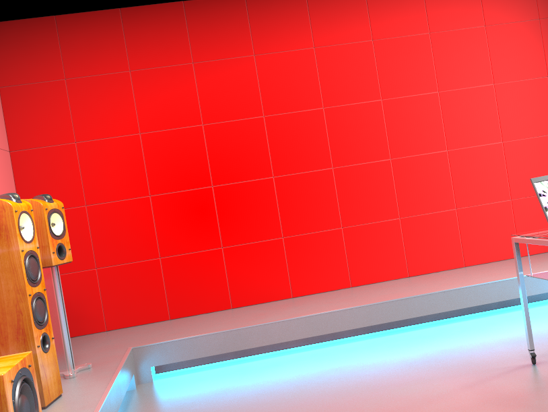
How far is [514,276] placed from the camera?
4313 mm

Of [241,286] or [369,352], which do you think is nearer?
[369,352]

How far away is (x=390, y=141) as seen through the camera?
4986mm

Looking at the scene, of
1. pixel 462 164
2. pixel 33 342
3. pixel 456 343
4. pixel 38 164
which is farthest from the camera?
pixel 462 164

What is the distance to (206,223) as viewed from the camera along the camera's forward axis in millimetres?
4799

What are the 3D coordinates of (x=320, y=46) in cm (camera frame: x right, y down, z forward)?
(38, -131, 492)

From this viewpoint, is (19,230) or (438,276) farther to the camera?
(438,276)

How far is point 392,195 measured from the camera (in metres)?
4.98

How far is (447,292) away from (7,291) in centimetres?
284

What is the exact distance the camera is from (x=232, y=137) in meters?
4.83

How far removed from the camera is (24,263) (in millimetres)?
2864

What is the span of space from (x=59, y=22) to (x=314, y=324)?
302 cm

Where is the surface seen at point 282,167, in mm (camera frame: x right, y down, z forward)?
(69, -313, 4876)

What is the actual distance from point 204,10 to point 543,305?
3448 millimetres

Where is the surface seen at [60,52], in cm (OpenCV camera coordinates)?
(-166, -120, 468)

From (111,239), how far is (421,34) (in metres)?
3.06

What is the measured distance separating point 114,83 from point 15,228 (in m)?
2.17

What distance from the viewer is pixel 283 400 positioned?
3190 millimetres

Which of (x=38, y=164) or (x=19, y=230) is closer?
(x=19, y=230)

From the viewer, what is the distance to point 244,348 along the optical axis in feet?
13.2

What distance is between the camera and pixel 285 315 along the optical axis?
4.21 meters

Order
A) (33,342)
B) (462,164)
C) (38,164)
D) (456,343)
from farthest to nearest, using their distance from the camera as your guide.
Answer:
(462,164) > (38,164) > (456,343) > (33,342)

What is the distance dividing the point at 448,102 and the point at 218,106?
193cm
